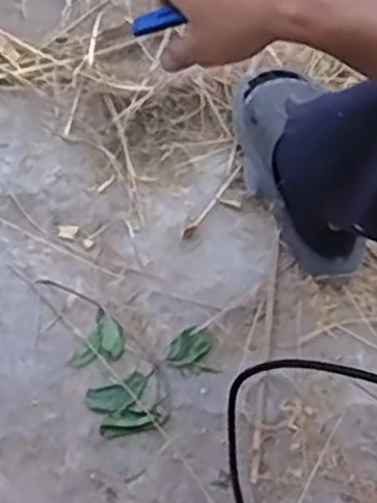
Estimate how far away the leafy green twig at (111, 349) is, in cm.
97.8
